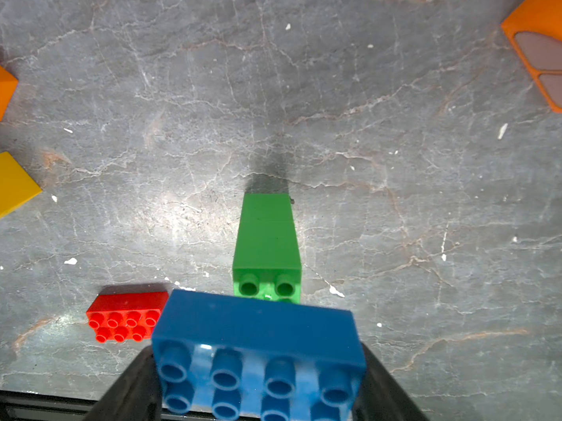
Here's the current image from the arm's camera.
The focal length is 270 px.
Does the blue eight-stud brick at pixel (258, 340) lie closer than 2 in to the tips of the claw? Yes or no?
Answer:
Yes
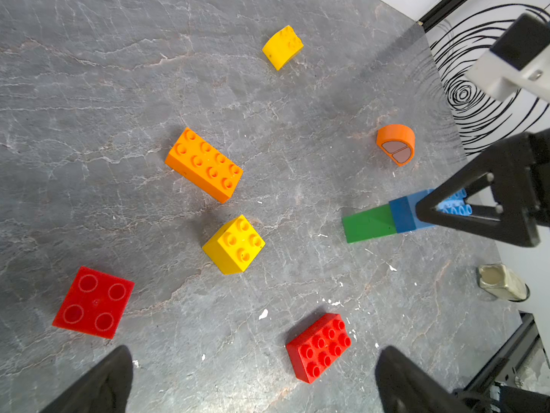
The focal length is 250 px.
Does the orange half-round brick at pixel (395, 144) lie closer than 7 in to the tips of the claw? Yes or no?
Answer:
No
